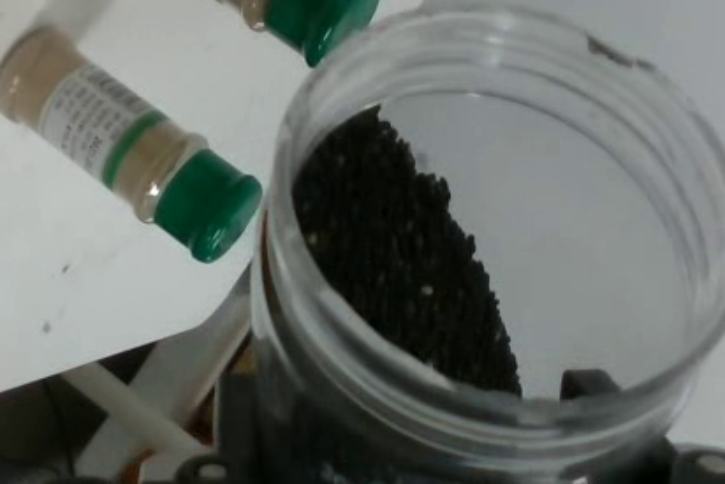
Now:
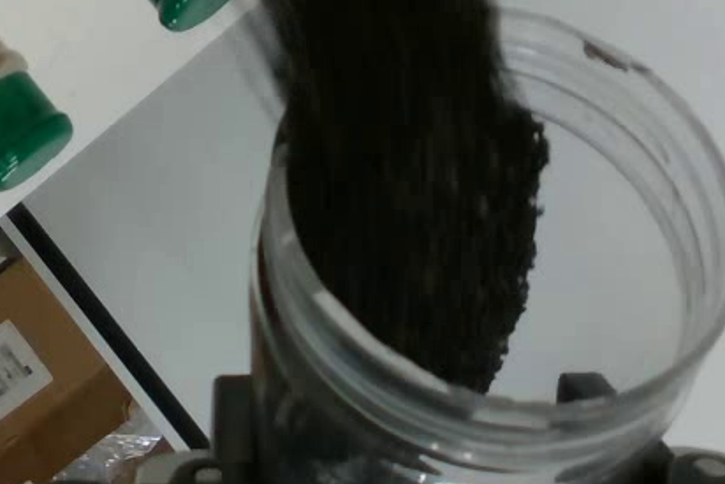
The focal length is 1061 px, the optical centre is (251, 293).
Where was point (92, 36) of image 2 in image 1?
[278, 76]
